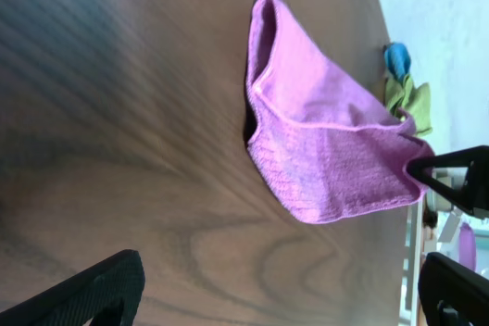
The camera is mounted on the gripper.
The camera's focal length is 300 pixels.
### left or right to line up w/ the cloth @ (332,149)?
Right

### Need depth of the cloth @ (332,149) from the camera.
About 35.7 cm

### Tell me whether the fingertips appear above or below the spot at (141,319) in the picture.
Above

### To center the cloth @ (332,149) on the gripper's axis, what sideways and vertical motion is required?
Right by 6.5 cm and down by 7.4 cm

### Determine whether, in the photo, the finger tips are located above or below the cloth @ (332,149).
Below

